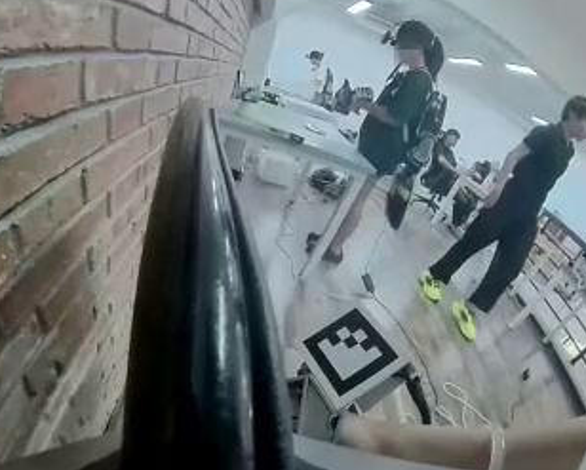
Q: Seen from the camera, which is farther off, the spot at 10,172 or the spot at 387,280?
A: spot at 387,280
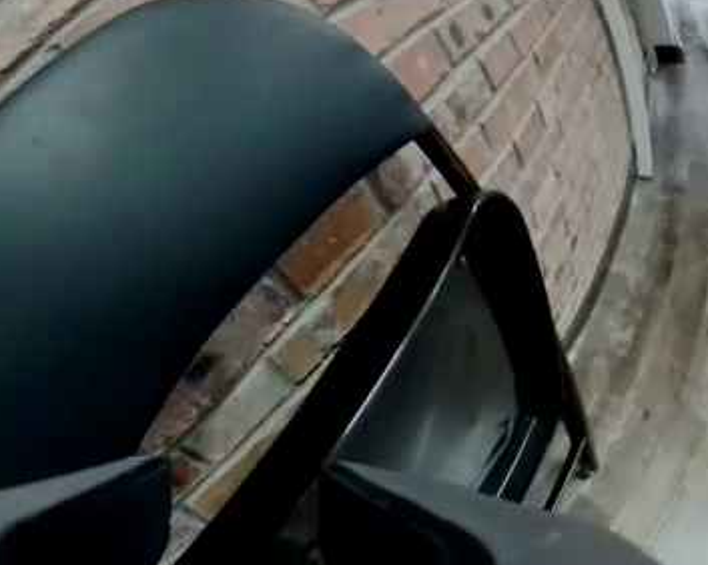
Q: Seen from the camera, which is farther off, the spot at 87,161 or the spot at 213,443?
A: spot at 213,443
